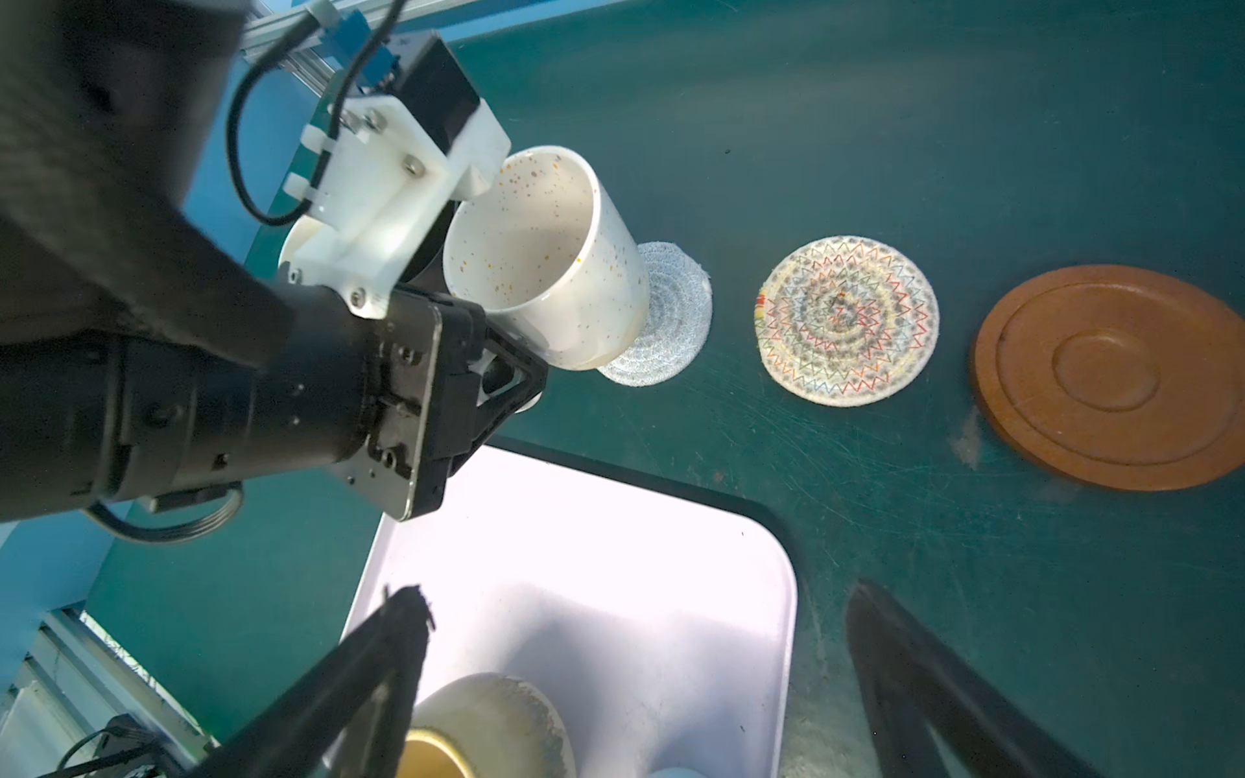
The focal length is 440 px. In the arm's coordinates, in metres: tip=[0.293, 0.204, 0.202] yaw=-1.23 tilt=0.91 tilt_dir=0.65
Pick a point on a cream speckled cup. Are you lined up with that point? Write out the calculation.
Cream speckled cup: pixel (516, 257)
Spot straight below the gripper: (737, 569)
Error right in the image ≈ -0.094 m
Error up in the image ≈ 0.156 m
Image right, in the arm's axes = (cos(yaw), sin(yaw)) = (cos(-1.23), sin(-1.23)) = (0.334, -0.942)
Image up, in the arm's axes = (-sin(yaw), cos(yaw)) = (0.942, 0.334)
Move = error right × image right + error up × image up = -0.094 × (0.334, -0.942) + 0.156 × (0.942, 0.334) = (0.116, 0.141) m
Goal = tip + move = (0.293, 0.204) + (0.116, 0.141) = (0.409, 0.345) m
Distance to move = √(0.116² + 0.141²) = 0.183 m
Lined up (within 0.02 m)? 0.183 ≥ 0.02, so no
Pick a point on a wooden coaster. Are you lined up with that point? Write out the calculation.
Wooden coaster: pixel (1109, 352)
Spot straight below the gripper: (737, 569)
Error right in the image ≈ 0.198 m
Error up in the image ≈ 0.096 m
Image right, in the arm's axes = (cos(yaw), sin(yaw)) = (cos(-1.23), sin(-1.23)) = (0.334, -0.942)
Image up, in the arm's axes = (-sin(yaw), cos(yaw)) = (0.942, 0.334)
Move = error right × image right + error up × image up = 0.198 × (0.334, -0.942) + 0.096 × (0.942, 0.334) = (0.157, -0.154) m
Goal = tip + move = (0.293, 0.204) + (0.157, -0.154) = (0.450, 0.050) m
Distance to move = √(0.157² + (-0.154)²) = 0.220 m
Lined up (within 0.02 m)? 0.220 ≥ 0.02, so no
